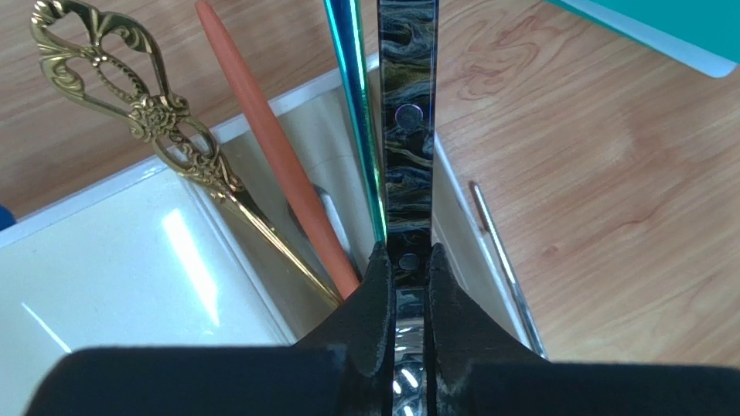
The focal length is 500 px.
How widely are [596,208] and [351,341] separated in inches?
8.79

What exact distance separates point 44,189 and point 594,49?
255 mm

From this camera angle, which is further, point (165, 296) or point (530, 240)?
point (530, 240)

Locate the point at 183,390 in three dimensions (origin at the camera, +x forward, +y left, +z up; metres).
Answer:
(0.033, 0.012, -0.011)

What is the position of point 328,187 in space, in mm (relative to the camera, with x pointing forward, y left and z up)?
(230, 18, 9)

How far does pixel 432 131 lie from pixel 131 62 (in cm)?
15.3

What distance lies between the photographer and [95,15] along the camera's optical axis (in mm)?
120

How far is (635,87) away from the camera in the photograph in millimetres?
250

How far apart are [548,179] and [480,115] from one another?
0.169 feet

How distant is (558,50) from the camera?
0.238 meters

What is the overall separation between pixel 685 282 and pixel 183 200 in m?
0.281

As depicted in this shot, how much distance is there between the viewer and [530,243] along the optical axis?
260 millimetres

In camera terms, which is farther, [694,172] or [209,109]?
[694,172]

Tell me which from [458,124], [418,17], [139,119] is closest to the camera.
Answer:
[418,17]

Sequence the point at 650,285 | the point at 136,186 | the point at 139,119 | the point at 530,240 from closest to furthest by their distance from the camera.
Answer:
1. the point at 139,119
2. the point at 136,186
3. the point at 530,240
4. the point at 650,285

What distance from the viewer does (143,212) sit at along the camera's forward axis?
0.218 metres

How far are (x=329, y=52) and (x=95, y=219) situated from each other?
11.9 cm

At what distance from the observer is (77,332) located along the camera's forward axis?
225 millimetres

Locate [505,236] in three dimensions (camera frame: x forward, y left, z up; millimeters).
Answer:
(256, -70, -15)

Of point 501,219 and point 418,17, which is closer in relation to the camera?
point 418,17

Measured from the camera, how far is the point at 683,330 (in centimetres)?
29.4

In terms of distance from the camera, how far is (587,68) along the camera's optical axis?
0.796 ft

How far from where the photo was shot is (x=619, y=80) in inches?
9.75
